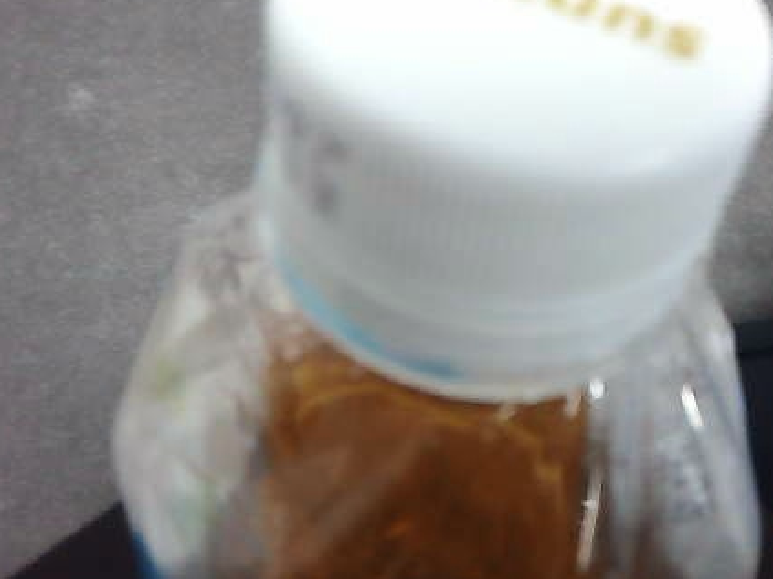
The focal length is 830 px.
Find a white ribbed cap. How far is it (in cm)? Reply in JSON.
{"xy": [426, 168], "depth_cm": 31.3}
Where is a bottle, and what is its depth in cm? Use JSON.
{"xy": [317, 470], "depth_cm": 12.1}
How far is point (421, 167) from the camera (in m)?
0.312
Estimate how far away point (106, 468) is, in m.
0.254
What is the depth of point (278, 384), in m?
0.273
